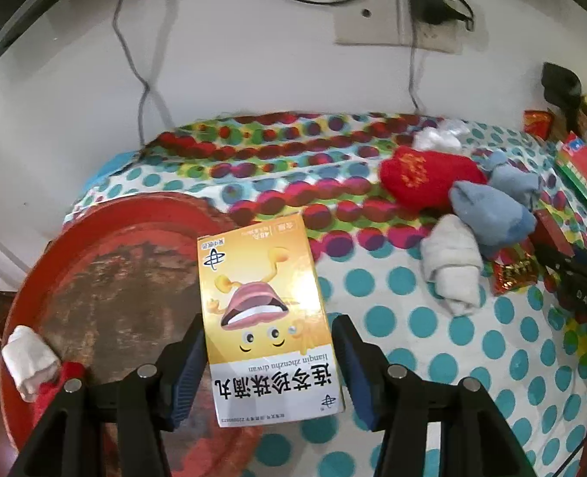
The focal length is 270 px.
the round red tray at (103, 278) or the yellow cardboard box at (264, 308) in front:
The yellow cardboard box.
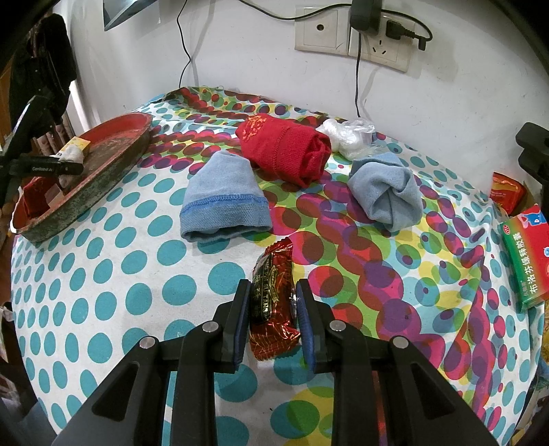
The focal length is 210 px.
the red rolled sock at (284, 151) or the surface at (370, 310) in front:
The surface at (370, 310).
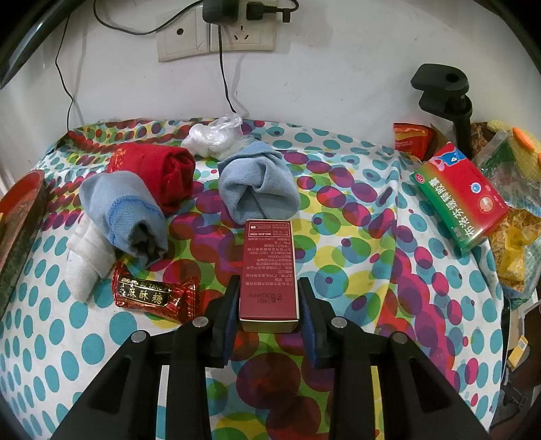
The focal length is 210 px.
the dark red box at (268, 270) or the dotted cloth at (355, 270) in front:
The dark red box.
